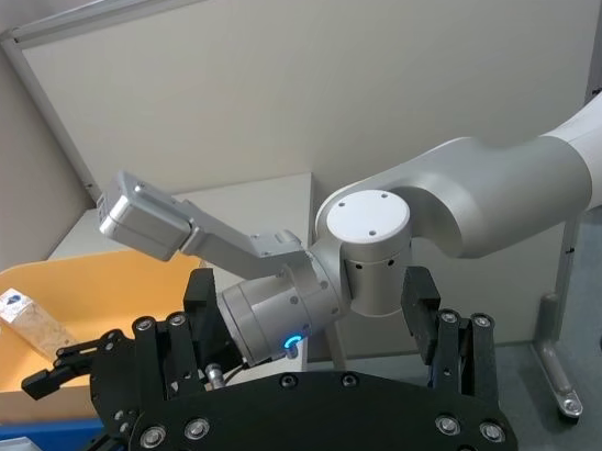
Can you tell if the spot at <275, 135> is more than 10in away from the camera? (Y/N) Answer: Y
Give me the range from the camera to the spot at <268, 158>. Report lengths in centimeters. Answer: Looks like 92.9cm.
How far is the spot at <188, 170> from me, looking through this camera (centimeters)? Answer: It's 94.4cm away.
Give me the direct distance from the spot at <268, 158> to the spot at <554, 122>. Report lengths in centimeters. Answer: ~58.8cm
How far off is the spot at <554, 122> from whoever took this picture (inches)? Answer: It's 34.7in away.
